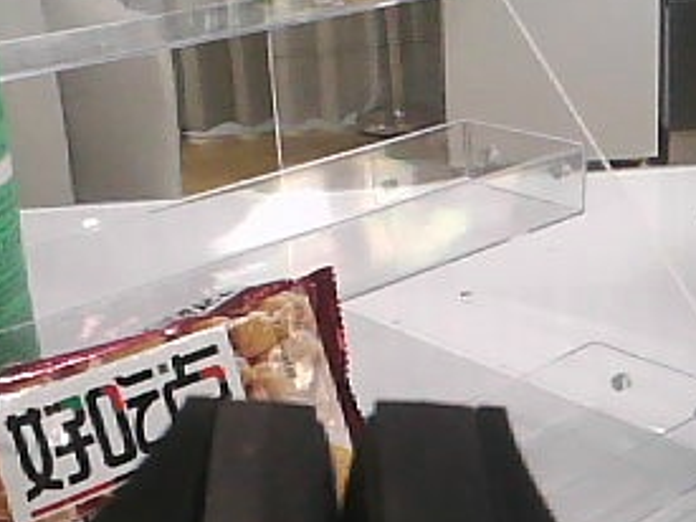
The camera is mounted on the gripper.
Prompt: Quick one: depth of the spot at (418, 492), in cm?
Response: 9.8 cm or so.

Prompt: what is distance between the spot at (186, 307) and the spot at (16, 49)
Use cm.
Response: It's about 11.8 cm.

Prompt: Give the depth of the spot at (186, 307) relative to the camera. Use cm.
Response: 40.8 cm from the camera.

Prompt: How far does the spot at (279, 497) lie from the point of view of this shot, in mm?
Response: It's about 99 mm away.

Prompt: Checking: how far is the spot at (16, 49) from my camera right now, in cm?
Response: 44.3 cm, roughly.

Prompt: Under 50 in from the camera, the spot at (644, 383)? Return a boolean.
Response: True

